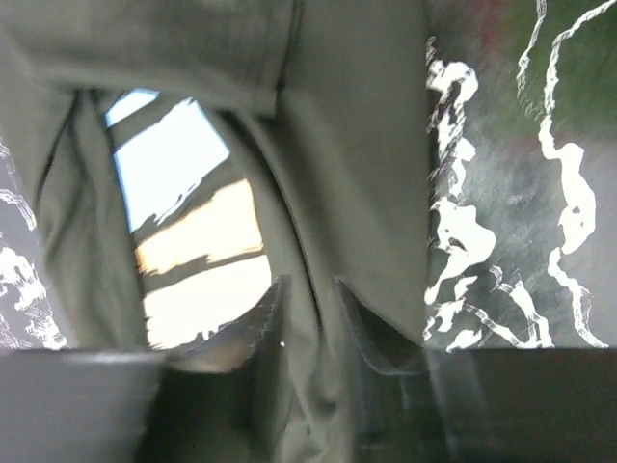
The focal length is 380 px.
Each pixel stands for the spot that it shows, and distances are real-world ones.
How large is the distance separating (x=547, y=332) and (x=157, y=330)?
0.24 metres

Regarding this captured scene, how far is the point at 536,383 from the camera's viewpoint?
0.03m

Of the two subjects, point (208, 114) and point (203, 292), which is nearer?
point (208, 114)

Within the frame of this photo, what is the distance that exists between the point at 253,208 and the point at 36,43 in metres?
0.15

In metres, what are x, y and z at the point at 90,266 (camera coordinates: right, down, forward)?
(-0.143, 0.020, 0.240)

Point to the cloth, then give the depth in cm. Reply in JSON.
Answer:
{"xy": [347, 145], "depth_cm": 19.5}

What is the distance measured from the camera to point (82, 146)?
0.22 m

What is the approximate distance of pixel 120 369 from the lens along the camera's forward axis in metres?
0.03

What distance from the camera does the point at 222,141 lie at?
0.685 feet

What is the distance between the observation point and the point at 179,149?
0.21 meters

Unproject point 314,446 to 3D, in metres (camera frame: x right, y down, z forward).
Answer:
(0.002, 0.144, 0.256)

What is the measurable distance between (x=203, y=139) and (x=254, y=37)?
0.06 meters

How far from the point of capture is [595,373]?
0.03m

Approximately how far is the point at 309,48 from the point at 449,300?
152 mm

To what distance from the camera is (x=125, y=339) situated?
25.9 cm

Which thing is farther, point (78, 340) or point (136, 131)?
point (78, 340)

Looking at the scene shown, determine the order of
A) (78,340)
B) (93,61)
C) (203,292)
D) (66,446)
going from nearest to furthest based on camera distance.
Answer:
(66,446)
(93,61)
(203,292)
(78,340)

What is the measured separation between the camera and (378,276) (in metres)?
0.21
